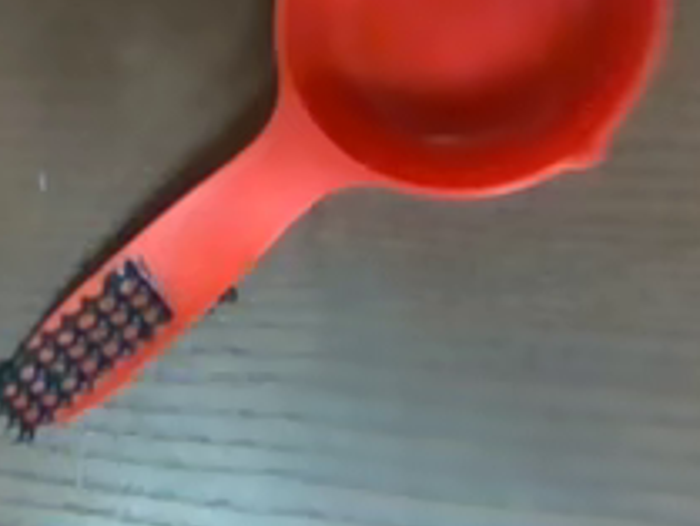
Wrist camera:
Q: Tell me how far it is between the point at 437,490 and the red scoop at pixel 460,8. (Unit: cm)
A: 9.9 centimeters.
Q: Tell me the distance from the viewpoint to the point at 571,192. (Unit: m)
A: 0.235 meters.
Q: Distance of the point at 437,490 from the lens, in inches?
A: 9.5 inches.
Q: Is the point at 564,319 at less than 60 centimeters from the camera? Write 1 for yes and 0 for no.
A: 1
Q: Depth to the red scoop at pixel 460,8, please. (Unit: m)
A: 0.222 meters.
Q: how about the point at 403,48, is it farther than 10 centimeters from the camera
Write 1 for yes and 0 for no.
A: 1
